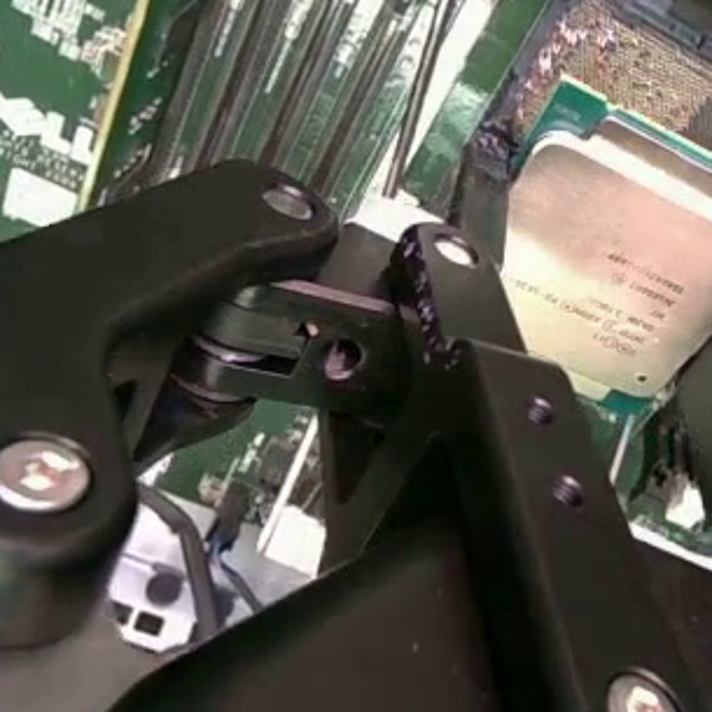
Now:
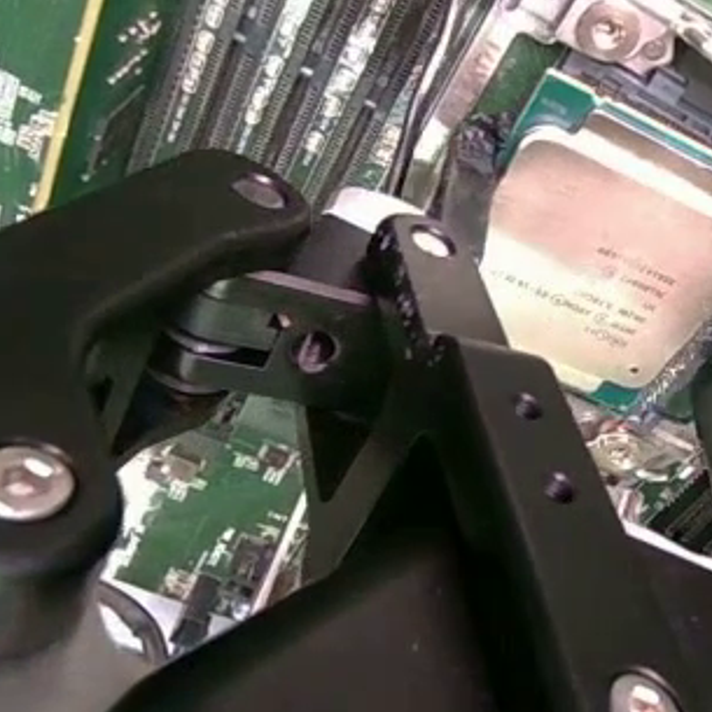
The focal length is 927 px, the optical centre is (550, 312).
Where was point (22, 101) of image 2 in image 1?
[87, 18]
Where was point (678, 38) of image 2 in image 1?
out of view
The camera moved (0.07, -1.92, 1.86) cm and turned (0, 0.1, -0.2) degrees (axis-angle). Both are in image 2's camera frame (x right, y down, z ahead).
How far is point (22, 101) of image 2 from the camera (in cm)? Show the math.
Match in image 1: (87, 18)
Lens distortion: small
Without the rotation = (87, 18) rotated by (0, -0.1, 0.2) degrees = (86, 16)
Disparity in y = 16 - 101 = -85 px
Pixels from centre = 16 - 312 = -296 px
Depth = (focal length · move down - pixels from centre · move ahead) / disparity = (927 · (-1.92) - (-296) · 1.86) / (-85) = (-1779.84 - (-550.56)) / (-85) = -1229.28 / (-85) = 14.5 cm
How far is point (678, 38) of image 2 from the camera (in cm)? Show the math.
Match in image 1: out of view, so can't triangulate
Estimated depth ≈ 13.4 cm
